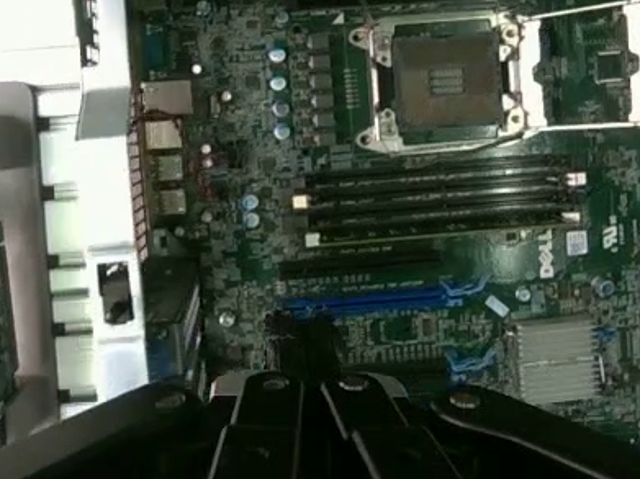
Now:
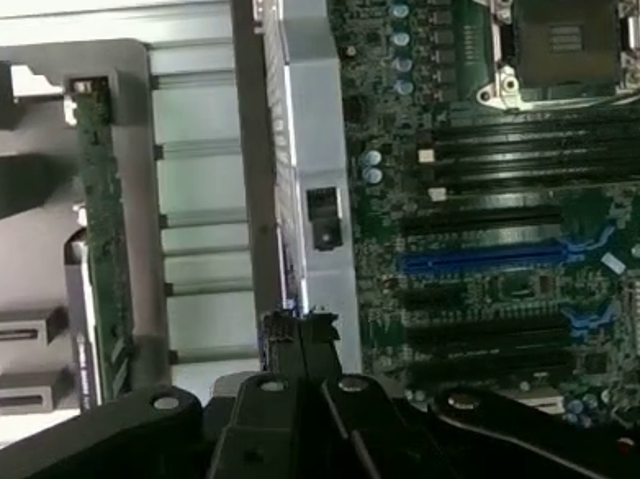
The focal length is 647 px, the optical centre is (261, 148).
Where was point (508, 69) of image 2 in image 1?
[387, 113]
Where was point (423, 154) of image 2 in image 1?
[297, 200]
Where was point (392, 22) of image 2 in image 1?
[270, 65]
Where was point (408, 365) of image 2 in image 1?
hidden
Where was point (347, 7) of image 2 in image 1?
[227, 51]
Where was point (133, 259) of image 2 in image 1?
[20, 299]
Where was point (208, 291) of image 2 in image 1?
hidden
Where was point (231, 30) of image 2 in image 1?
hidden
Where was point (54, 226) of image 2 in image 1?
out of view
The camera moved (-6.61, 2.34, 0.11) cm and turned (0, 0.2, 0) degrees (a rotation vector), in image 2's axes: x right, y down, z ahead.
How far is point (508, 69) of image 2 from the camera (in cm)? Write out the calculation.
Match in image 1: (387, 113)
Lens distortion: small
Corrected for the turn = (387, 113) rotated by (0, -0.2, 0) degrees = (385, 113)
Shift in x = 385 - 508 = -123 px
Pixels from centre = 385 - 261 = 124 px
Depth = (focal length × move right - pixels from centre × move ahead) / shift = (647 × (-6.61) - 124 × 0.11) / (-123) = (-4276.67 - 13.64) / (-123) = -4290.31 / (-123) = 34.9 cm
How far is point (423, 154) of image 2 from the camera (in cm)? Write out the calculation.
Match in image 1: (297, 200)
Lens distortion: small
Corrected for the turn = (297, 200) rotated by (0, -0.2, 0) degrees = (295, 200)
Shift in x = 295 - 423 = -128 px
Pixels from centre = 295 - 261 = 34 px
Depth = (focal length × move right - pixels from centre × move ahead) / shift = (647 × (-6.61) - 34 × 0.11) / (-128) = (-4276.67 - 3.74) / (-128) = -4280.41 / (-128) = 33.4 cm
